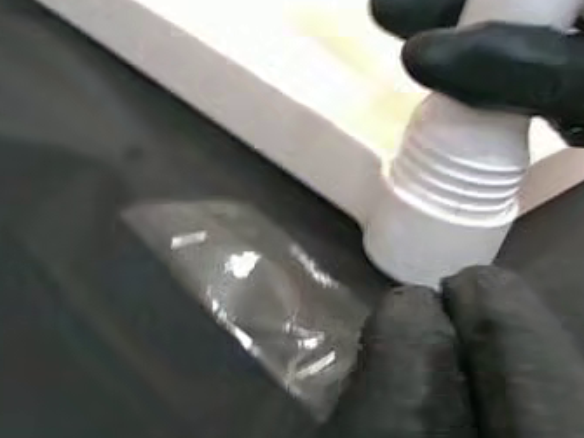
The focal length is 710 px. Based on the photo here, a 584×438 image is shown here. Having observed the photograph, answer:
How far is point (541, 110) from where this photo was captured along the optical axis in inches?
9.57

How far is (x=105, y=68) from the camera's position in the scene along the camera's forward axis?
403mm

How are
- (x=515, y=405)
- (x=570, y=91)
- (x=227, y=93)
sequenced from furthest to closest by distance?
(x=227, y=93) > (x=570, y=91) > (x=515, y=405)

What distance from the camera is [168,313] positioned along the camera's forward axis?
0.248m

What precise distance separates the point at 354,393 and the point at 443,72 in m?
0.182

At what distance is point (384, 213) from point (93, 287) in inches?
4.48

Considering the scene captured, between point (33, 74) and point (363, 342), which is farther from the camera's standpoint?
point (33, 74)

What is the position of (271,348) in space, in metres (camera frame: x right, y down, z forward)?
(-0.007, 0.044, 0.245)

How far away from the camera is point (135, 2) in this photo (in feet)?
1.288

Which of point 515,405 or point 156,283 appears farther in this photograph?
point 156,283

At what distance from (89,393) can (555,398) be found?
171mm

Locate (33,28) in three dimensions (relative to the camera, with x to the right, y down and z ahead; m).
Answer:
(-0.142, -0.106, 0.426)

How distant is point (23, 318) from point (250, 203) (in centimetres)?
11.6

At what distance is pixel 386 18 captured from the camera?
0.289 metres

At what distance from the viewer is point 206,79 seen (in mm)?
370

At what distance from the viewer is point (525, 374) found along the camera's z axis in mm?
68

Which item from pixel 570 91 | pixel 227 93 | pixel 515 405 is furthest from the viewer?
pixel 227 93

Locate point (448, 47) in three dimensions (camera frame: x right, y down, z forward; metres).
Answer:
(0.052, -0.057, 0.233)

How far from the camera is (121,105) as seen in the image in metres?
0.370

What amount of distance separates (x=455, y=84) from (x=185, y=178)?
0.138 meters

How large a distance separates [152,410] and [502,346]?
0.159 metres

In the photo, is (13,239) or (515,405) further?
(13,239)

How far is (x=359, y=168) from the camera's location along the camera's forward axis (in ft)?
1.034
